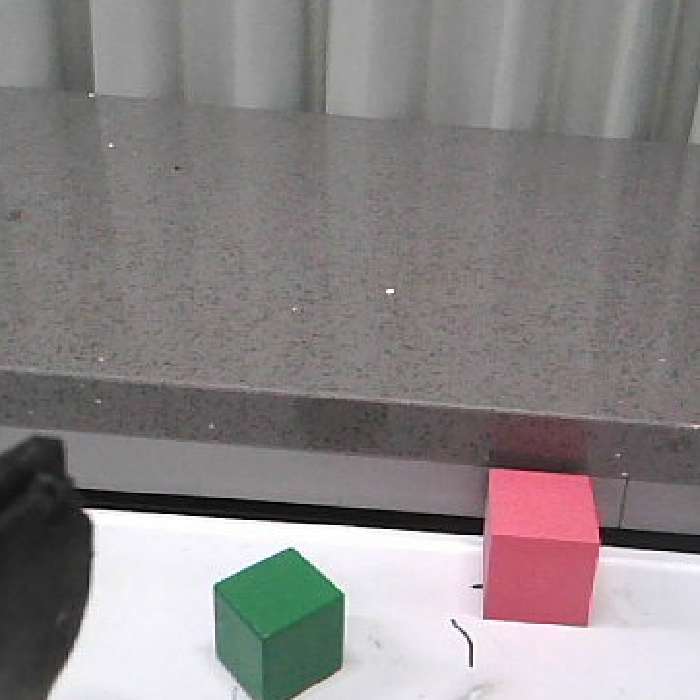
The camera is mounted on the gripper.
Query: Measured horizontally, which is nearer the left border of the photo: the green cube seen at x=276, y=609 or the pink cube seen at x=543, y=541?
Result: The green cube.
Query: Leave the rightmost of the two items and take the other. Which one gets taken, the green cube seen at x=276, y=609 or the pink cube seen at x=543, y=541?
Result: The green cube.
